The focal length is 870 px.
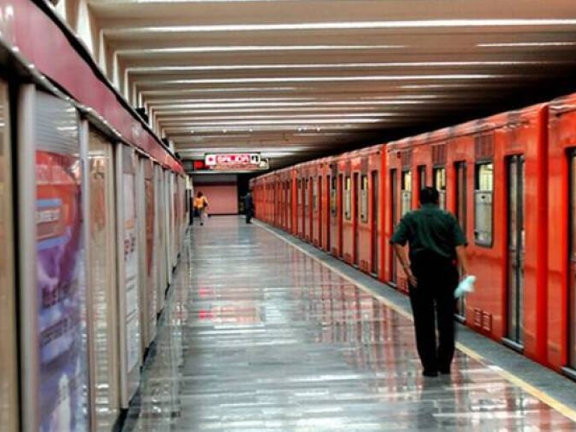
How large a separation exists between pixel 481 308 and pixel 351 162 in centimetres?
934

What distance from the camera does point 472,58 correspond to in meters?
9.88

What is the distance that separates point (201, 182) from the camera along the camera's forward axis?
62.0 meters

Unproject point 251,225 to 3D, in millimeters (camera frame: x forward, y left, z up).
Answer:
(43427, 1837, -464)

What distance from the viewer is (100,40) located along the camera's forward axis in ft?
25.1

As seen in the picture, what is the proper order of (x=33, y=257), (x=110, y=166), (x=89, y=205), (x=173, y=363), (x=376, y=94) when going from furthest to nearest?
(x=376, y=94) → (x=173, y=363) → (x=110, y=166) → (x=89, y=205) → (x=33, y=257)

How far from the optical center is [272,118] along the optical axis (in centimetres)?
1789

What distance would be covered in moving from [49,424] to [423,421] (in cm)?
337

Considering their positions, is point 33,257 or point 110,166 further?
point 110,166

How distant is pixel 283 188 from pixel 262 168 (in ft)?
5.76

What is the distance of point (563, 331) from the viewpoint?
23.7 ft

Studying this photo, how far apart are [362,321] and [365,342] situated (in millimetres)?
1511

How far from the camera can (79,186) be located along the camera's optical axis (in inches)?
159

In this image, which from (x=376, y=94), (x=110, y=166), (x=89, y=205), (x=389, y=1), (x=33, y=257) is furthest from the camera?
(x=376, y=94)

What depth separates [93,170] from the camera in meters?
4.82

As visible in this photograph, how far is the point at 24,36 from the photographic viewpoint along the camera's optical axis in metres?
2.71

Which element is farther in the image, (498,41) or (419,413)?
(498,41)

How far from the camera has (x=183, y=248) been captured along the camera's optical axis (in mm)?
25079

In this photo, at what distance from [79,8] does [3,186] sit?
154 inches

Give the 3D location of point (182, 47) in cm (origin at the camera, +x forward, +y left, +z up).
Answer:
(871, 106, 169)

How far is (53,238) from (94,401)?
1.59 m

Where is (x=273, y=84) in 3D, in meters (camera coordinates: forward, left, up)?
(11.83, 0.19, 1.79)

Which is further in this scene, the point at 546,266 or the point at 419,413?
the point at 546,266
